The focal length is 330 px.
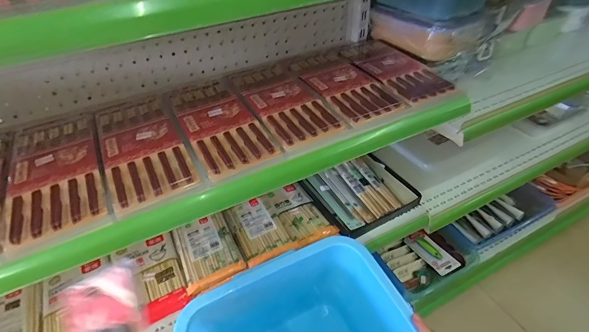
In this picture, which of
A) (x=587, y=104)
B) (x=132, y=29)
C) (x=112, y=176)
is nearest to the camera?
(x=112, y=176)

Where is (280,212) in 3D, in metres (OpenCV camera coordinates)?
(-0.033, 0.111, 0.792)

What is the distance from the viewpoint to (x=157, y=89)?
67.4 cm

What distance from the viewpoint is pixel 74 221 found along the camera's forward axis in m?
0.402

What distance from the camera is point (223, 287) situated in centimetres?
58.8

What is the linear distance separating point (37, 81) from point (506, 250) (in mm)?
1501

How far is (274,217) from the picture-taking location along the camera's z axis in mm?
766

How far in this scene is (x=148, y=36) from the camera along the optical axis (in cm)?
61.9

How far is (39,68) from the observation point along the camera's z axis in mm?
579

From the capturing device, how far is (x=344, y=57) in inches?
27.27

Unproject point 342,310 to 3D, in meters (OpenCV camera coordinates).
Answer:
(0.114, 0.344, 0.791)

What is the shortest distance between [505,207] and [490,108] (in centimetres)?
65.8

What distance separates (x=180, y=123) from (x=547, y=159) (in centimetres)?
109.1

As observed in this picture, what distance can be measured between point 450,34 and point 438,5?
6.1 centimetres

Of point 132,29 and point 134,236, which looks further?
point 132,29

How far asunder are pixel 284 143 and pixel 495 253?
108.6 centimetres

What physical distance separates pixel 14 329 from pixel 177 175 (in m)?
0.448

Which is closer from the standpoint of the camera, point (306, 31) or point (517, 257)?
point (306, 31)

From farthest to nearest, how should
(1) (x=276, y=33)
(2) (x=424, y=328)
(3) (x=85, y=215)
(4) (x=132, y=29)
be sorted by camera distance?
1. (1) (x=276, y=33)
2. (4) (x=132, y=29)
3. (2) (x=424, y=328)
4. (3) (x=85, y=215)

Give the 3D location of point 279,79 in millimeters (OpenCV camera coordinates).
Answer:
(-29, -165, 637)

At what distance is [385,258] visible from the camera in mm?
1081

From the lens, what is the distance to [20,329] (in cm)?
58.2

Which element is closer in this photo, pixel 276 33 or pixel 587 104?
pixel 276 33
